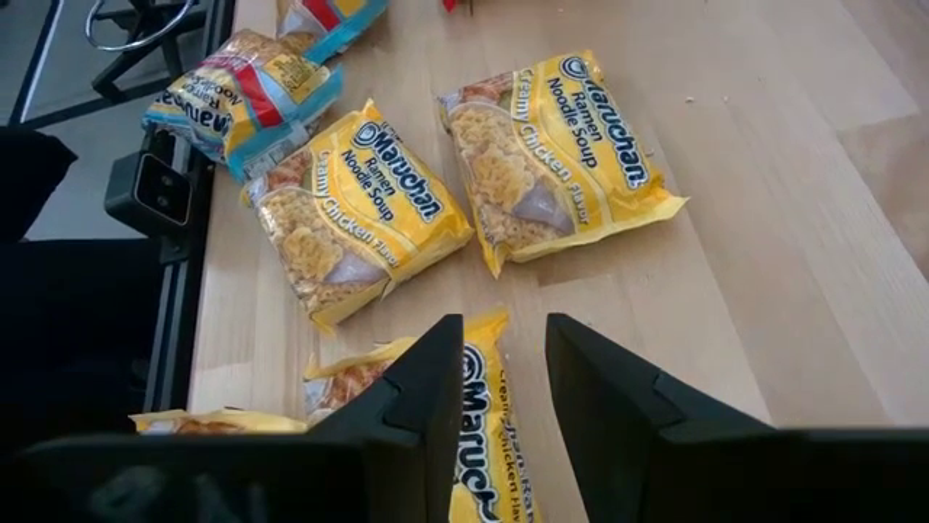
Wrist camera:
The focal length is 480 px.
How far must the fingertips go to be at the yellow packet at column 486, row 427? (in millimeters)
My estimate: 126 millimeters.

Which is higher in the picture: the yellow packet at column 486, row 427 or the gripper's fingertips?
The gripper's fingertips are higher in the picture.

